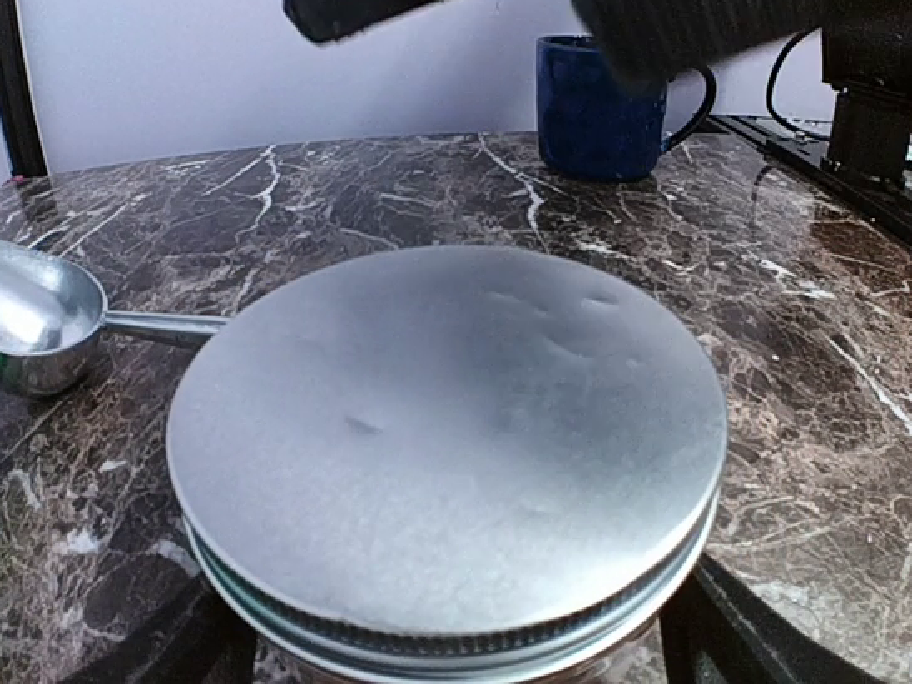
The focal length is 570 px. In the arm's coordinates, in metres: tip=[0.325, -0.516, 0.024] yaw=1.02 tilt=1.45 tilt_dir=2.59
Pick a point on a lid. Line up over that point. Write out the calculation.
Lid: at (443, 451)
Spot straight below the gripper: (460, 589)
Gap right in the image ≈ -0.002 m
Gap up in the image ≈ -0.003 m
Image right, in the arm's axes = (cos(yaw), sin(yaw)) = (cos(1.02), sin(1.02)) = (0.523, 0.852)
Image up, in the arm's axes = (-sin(yaw), cos(yaw)) = (-0.852, 0.523)
Move = gap right × image right + gap up × image up = -0.002 × (0.523, 0.852) + (-0.003) × (-0.852, 0.523) = (0.002, -0.003) m
New position = tip + move = (0.325, -0.516) + (0.002, -0.003) = (0.327, -0.519) m
Distance to move = √(0.002² + (-0.003)²) = 0.004 m
Lined up already (within 0.02 m)? 0.004 < 0.02, so yes
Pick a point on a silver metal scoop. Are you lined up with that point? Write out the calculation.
Silver metal scoop: at (17, 317)
Spot straight below the gripper: (460, 589)
Gap right in the image ≈ -0.166 m
Gap up in the image ≈ 0.092 m
Image right, in the arm's axes = (cos(yaw), sin(yaw)) = (cos(1.02), sin(1.02)) = (0.523, 0.852)
Image up, in the arm's axes = (-sin(yaw), cos(yaw)) = (-0.852, 0.523)
Move = gap right × image right + gap up × image up = -0.166 × (0.523, 0.852) + 0.092 × (-0.852, 0.523) = (-0.165, -0.093) m
New position = tip + move = (0.325, -0.516) + (-0.165, -0.093) = (0.160, -0.609) m
Distance to move = √((-0.165)² + (-0.093)²) = 0.189 m
Lined up (within 0.02 m)? 0.189 ≥ 0.02, so no
